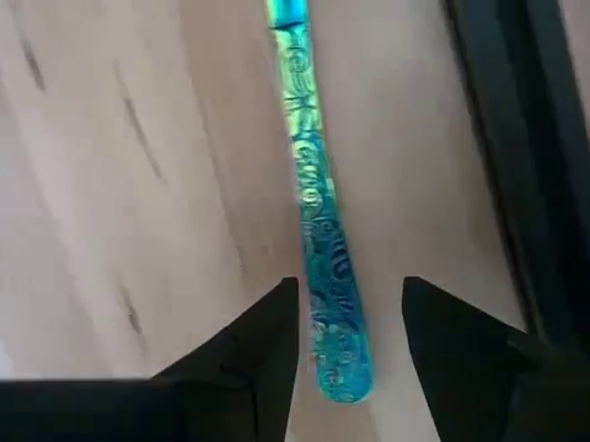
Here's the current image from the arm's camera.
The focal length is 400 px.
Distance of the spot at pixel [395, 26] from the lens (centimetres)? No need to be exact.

I'd say 11 centimetres.

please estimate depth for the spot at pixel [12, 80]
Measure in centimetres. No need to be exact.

The depth is 14 centimetres.

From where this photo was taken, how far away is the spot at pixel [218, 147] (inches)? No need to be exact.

5 inches or so.

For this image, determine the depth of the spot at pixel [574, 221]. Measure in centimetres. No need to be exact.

Estimated at 10 centimetres.

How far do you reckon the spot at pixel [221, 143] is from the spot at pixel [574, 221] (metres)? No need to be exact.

Estimated: 0.10 metres.

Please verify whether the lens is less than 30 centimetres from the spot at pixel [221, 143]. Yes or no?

Yes

